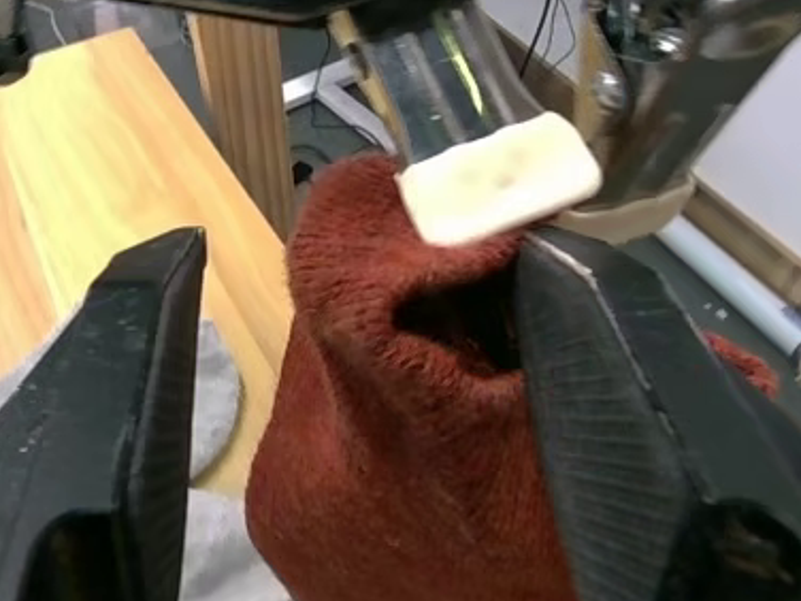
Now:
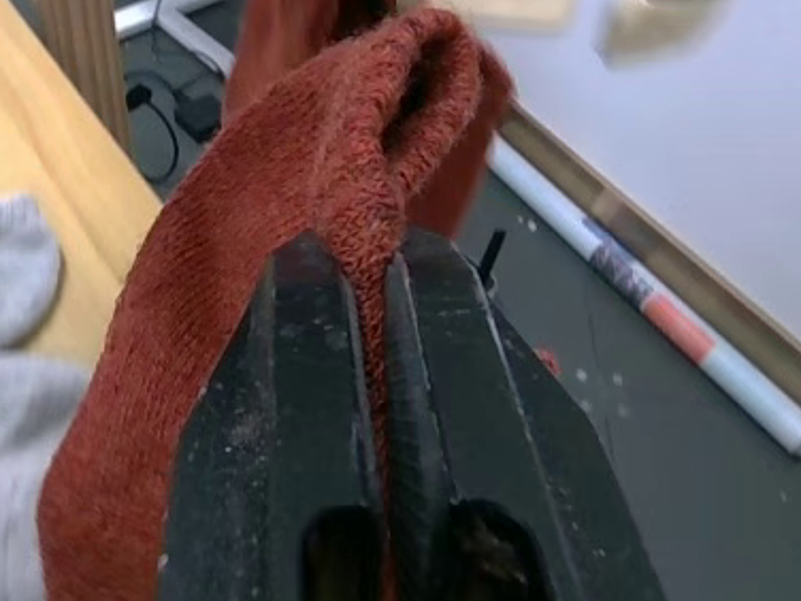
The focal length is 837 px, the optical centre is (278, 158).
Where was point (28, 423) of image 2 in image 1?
[212, 569]
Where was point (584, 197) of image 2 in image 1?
[778, 279]
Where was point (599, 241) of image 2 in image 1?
[800, 333]
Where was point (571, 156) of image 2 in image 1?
[766, 237]
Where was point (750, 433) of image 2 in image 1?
out of view
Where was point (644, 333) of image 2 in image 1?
out of view
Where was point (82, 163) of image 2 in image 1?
[259, 278]
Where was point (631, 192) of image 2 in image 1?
out of view
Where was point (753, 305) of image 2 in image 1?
out of view
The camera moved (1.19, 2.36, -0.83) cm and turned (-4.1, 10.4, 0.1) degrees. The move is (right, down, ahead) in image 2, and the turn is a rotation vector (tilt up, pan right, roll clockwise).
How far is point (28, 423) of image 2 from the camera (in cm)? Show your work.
Same point in image 1: (212, 569)
Lens distortion: small
With the camera's turn undone = (212, 569) rotated by (4.1, -10.4, -0.1) degrees = (61, 508)
Shift in y = 508 - 423 = 85 px
Pixels from centre = 508 - 158 = 350 px
Depth = (focal length * move down - pixels from centre * move ahead) / shift = (837 * 2.36 - 350 * (-0.83)) / 85 = (1975.32 - (-290.5)) / 85 = 2265.82 / 85 = 26.7 cm
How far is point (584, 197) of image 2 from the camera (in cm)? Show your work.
Same point in image 1: (778, 279)
Lens distortion: too large to triangulate
Depth by eye ≈ 120.1 cm
